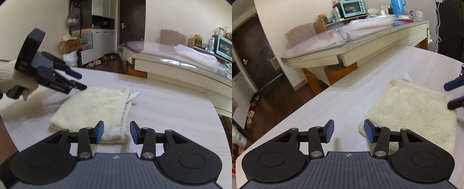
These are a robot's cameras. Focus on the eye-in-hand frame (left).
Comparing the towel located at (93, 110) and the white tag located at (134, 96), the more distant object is the white tag.
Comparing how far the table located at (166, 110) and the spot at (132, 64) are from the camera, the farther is the spot at (132, 64).
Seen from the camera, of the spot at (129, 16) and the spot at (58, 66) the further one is the spot at (129, 16).
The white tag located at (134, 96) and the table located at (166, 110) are 8.3 cm apart.
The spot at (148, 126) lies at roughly 18.7 cm from the camera.
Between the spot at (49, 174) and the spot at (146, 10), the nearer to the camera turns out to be the spot at (49, 174).
